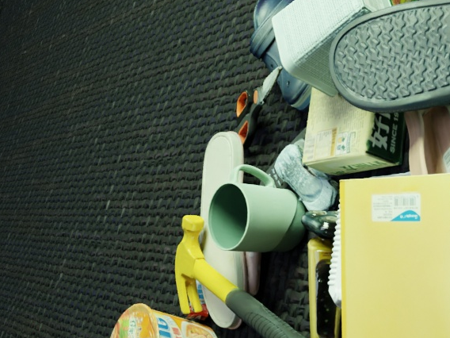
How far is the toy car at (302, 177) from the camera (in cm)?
91.5
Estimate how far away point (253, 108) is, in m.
0.99
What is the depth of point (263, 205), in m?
0.88
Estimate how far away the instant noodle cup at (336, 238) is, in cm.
77.8
